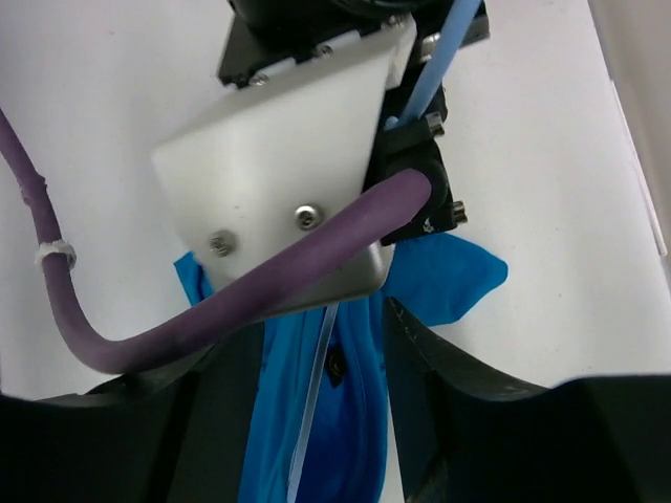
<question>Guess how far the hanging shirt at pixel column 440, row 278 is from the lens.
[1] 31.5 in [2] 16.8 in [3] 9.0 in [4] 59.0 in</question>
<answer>2</answer>
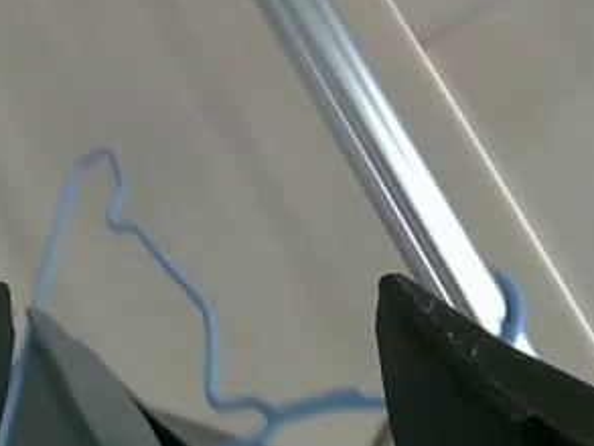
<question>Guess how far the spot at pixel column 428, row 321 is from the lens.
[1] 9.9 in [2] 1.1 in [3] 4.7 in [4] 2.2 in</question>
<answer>3</answer>
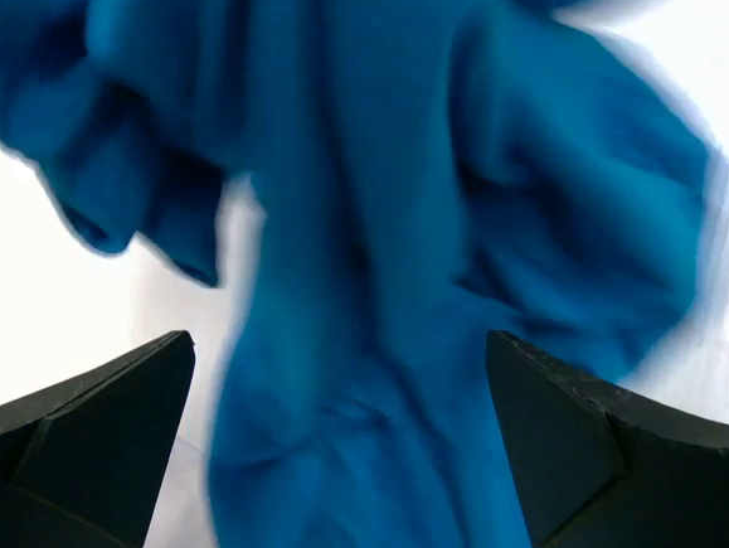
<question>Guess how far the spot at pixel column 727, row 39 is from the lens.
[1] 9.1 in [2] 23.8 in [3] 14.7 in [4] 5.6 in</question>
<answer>1</answer>
